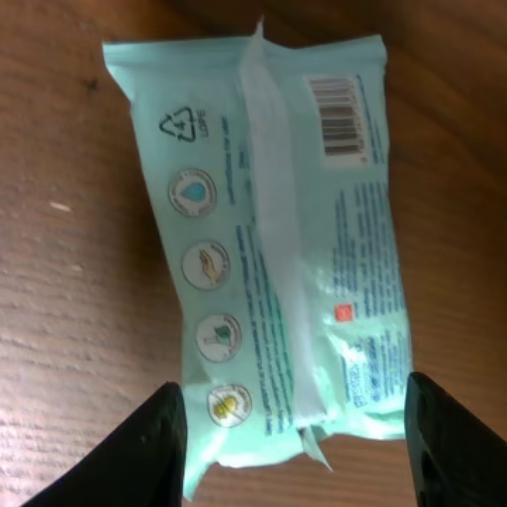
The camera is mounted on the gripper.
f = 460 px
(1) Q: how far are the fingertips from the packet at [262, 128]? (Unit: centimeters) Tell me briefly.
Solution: Around 7.3 centimetres, I'd say.
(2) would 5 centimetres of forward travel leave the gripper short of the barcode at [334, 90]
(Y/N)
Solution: Y
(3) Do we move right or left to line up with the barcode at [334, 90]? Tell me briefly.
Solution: Looks like right.
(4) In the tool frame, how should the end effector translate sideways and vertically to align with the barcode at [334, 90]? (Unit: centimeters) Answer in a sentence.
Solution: Move the gripper 1.4 centimetres to the right and 5.9 centimetres up.
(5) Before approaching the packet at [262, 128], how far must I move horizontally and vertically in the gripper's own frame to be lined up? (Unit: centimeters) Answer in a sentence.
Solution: The in-plane displacement from the gripper axis to the packet at [262, 128] amounts to 0.6 centimetres to the left and 5.0 centimetres up.
